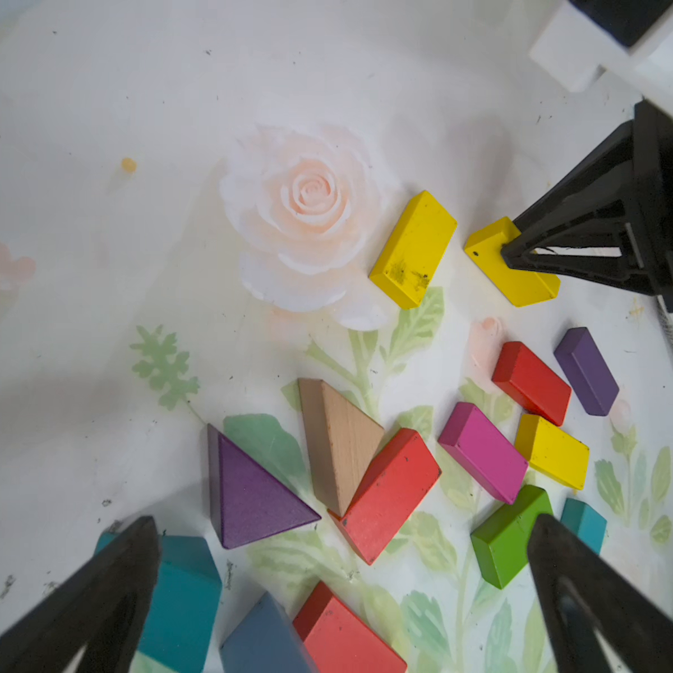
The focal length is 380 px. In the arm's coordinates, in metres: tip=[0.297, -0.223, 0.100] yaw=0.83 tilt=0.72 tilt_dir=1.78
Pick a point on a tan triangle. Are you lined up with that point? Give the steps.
Tan triangle: pixel (344, 436)
Spot straight below the gripper: (275, 472)
Offset right in the image ≈ 0.032 m
Offset up in the image ≈ 0.011 m
Image right, in the arm's axes = (cos(yaw), sin(yaw)) = (cos(0.83), sin(0.83)) = (0.675, 0.738)
Image up, in the arm's axes = (-sin(yaw), cos(yaw)) = (-0.738, 0.675)
Move = offset right · image right + offset up · image up = 0.032 · (0.675, 0.738) + 0.011 · (-0.738, 0.675) = (0.013, 0.031) m
Target = tip + move = (0.297, -0.223) + (0.013, 0.031) = (0.310, -0.192) m
Length of the move = √(0.013² + 0.031²) = 0.034 m
Lined up (within 0.02 m)? 0.034 ≥ 0.02, so no
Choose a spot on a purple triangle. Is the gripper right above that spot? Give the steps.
Purple triangle: pixel (257, 508)
Spot straight below the gripper: (275, 472)
Offset right in the image ≈ -0.008 m
Offset up in the image ≈ -0.011 m
Image right, in the arm's axes = (cos(yaw), sin(yaw)) = (cos(0.83), sin(0.83)) = (0.675, 0.738)
Image up, in the arm's axes = (-sin(yaw), cos(yaw)) = (-0.738, 0.675)
Move = offset right · image right + offset up · image up = -0.008 · (0.675, 0.738) + (-0.011) · (-0.738, 0.675) = (0.003, -0.013) m
Target = tip + move = (0.297, -0.223) + (0.003, -0.013) = (0.300, -0.236) m
Length of the move = √(0.003² + (-0.013)²) = 0.013 m
Lined up (within 0.02 m)? 0.013 < 0.02, so yes
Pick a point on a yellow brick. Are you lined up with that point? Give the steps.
Yellow brick: pixel (418, 241)
Spot straight below the gripper: (275, 472)
Offset right in the image ≈ 0.088 m
Offset up in the image ≈ 0.108 m
Image right, in the arm's axes = (cos(yaw), sin(yaw)) = (cos(0.83), sin(0.83)) = (0.675, 0.738)
Image up, in the arm's axes = (-sin(yaw), cos(yaw)) = (-0.738, 0.675)
Move = offset right · image right + offset up · image up = 0.088 · (0.675, 0.738) + 0.108 · (-0.738, 0.675) = (-0.020, 0.138) m
Target = tip + move = (0.297, -0.223) + (-0.020, 0.138) = (0.277, -0.085) m
Length of the move = √((-0.020)² + 0.138²) = 0.139 m
Lined up (within 0.02 m)? 0.139 ≥ 0.02, so no
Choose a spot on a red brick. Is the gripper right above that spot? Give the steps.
Red brick: pixel (523, 377)
Spot straight below the gripper: (275, 472)
Offset right in the image ≈ 0.174 m
Offset up in the image ≈ 0.033 m
Image right, in the arm's axes = (cos(yaw), sin(yaw)) = (cos(0.83), sin(0.83)) = (0.675, 0.738)
Image up, in the arm's axes = (-sin(yaw), cos(yaw)) = (-0.738, 0.675)
Move = offset right · image right + offset up · image up = 0.174 · (0.675, 0.738) + 0.033 · (-0.738, 0.675) = (0.093, 0.151) m
Target = tip + move = (0.297, -0.223) + (0.093, 0.151) = (0.390, -0.072) m
Length of the move = √(0.093² + 0.151²) = 0.177 m
Lined up (within 0.02 m)? 0.177 ≥ 0.02, so no
